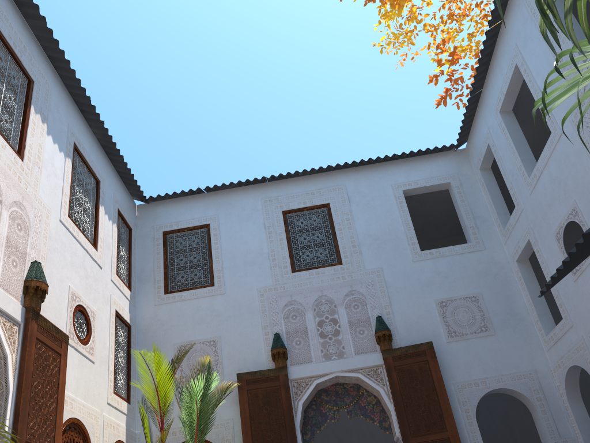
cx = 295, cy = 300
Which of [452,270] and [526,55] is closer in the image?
[526,55]

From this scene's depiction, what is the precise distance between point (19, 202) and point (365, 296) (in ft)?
12.3

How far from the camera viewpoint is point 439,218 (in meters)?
8.42

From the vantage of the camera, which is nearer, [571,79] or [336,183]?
[571,79]

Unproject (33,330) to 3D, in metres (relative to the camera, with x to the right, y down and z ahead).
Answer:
(-1.94, 0.21, 3.74)

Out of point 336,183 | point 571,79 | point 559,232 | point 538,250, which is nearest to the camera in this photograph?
point 571,79

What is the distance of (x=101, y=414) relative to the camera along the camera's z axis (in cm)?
481

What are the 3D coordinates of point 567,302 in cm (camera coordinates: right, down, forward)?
(267, 1, 496)

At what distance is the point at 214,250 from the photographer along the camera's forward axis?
259 inches

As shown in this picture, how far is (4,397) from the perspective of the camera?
11.2ft

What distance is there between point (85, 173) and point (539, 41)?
471cm

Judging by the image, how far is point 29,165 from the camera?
13.9 feet

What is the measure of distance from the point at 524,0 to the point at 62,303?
5114mm

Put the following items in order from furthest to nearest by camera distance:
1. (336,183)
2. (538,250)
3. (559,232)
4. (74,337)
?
1. (336,183)
2. (538,250)
3. (559,232)
4. (74,337)

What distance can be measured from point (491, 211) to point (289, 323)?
9.72 feet

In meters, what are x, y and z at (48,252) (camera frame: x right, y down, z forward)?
(-2.11, -0.42, 4.31)

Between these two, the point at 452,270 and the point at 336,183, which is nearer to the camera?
the point at 452,270

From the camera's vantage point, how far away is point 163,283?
6.44 meters

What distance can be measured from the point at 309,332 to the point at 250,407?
1119 millimetres

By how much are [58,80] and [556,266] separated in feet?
17.6

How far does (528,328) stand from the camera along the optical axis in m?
5.74

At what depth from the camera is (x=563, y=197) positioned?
471 cm

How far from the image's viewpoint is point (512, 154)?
18.3 ft
